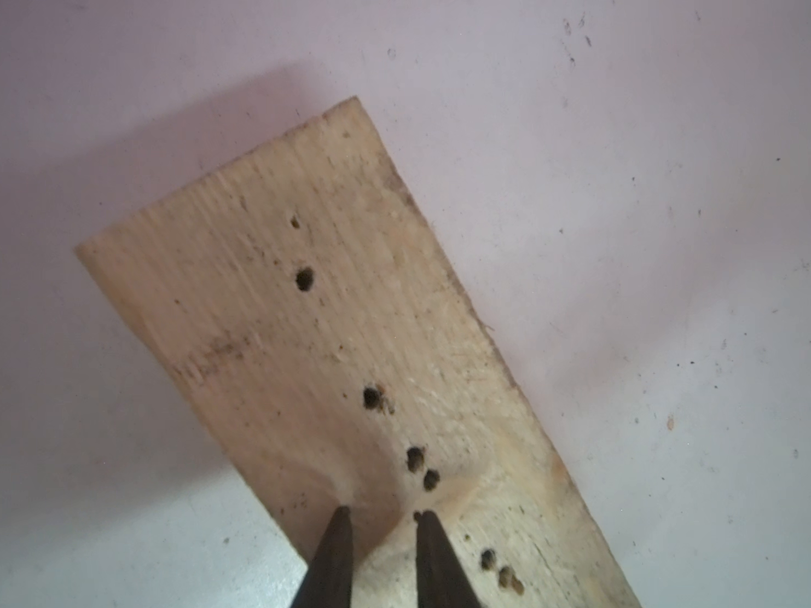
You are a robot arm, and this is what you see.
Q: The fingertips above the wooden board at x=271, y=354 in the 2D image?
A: No
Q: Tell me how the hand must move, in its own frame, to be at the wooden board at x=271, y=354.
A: 2.8 cm to the left; 3.8 cm up; 2.0 cm forward
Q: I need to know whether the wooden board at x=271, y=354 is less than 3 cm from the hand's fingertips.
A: No
